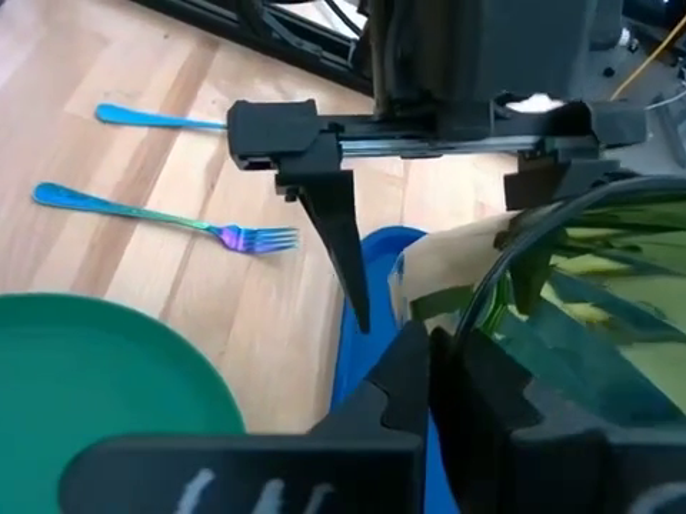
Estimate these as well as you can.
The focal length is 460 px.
**Question:** I'm trying to figure out if pixel x=2, y=114 or pixel x=62, y=457 is closer to the camera. Which? Format: JSON
**Answer:** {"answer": "pixel x=62, y=457"}

**Question:** Can you tell how far pixel x=22, y=240 is from the camera in millimeters? Format: JSON
**Answer:** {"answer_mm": 344}

**Question:** Quick one: depth of pixel x=119, y=106 in millimeters? Format: JSON
**Answer:** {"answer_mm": 428}

**Question:** distance from camera to pixel x=92, y=203 in millimeters? Format: JSON
**Answer:** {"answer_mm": 373}

**Question:** From the camera's point of view, is pixel x=469, y=134 more than 240 millimetres away? Format: JSON
**Answer:** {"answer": false}

**Question:** What depth does the camera see pixel x=586, y=144 at in millimeters? Format: JSON
**Answer:** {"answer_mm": 195}

